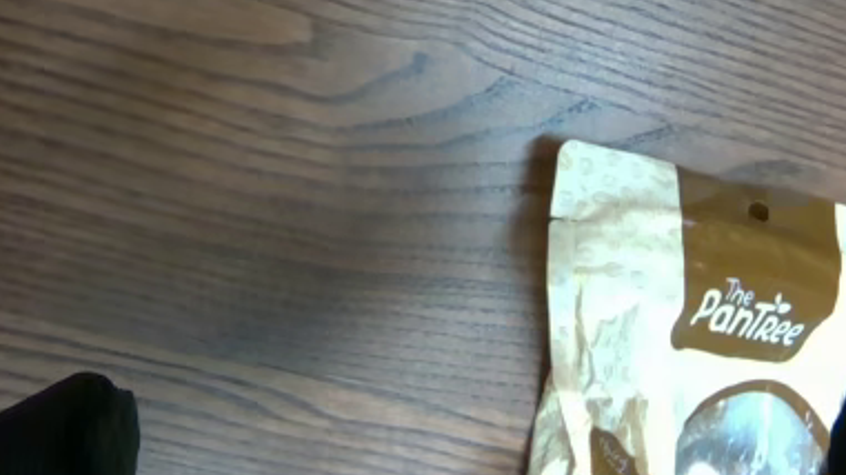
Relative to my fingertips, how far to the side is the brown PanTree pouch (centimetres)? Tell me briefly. 8.4 centimeters right or so.
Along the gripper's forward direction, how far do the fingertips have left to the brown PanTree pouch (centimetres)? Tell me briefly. 12.4 centimeters or so.
